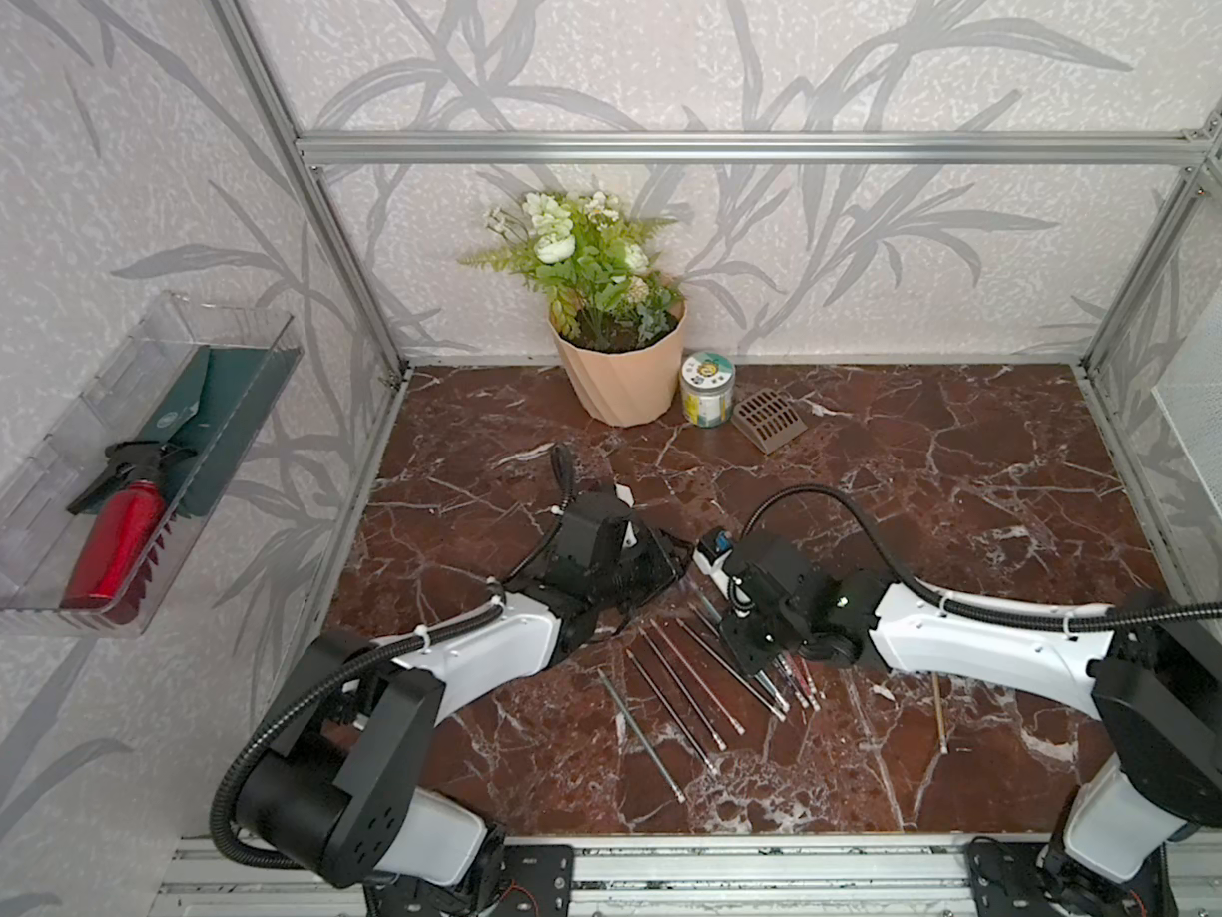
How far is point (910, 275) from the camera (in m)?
1.151
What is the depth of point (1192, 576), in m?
1.034
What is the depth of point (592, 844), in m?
0.784
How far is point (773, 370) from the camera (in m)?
1.227
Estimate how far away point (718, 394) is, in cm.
110.2
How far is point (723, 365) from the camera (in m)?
1.107
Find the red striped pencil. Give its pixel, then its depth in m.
(698, 679), 0.887 m
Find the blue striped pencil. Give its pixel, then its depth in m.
(695, 710), 0.865 m
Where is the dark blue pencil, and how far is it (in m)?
(667, 708), 0.866 m
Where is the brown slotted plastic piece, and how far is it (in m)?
(768, 420), 1.124 m
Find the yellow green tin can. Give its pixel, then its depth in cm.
(707, 379), 109.2 cm
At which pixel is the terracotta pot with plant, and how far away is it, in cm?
(617, 323), 105.9 cm
